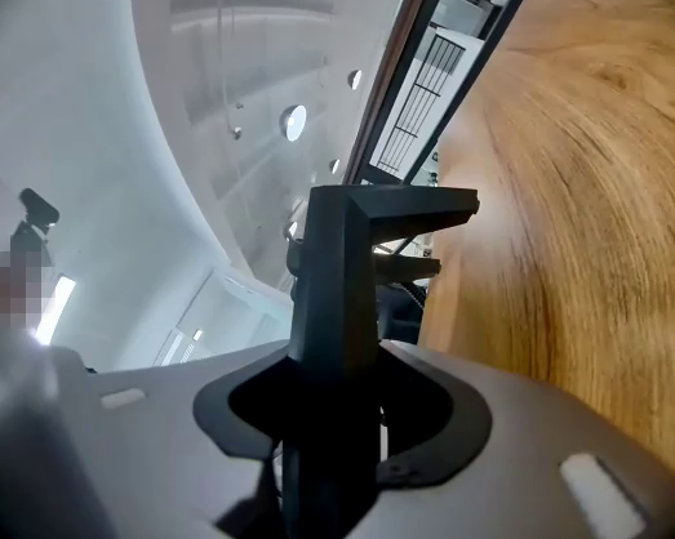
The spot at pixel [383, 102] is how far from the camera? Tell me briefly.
The spot at pixel [383, 102] sits about 0.43 metres away.
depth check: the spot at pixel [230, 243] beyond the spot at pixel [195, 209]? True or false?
True
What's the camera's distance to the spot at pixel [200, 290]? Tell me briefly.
2.70 metres from the camera.
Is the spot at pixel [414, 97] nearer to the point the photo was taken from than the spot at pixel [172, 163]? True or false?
False
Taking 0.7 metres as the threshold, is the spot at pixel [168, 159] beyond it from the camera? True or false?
True
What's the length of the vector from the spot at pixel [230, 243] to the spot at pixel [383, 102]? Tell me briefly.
About 2.36 metres, straight-line.
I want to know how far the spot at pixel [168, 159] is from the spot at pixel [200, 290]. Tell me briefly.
About 2.23 metres apart.
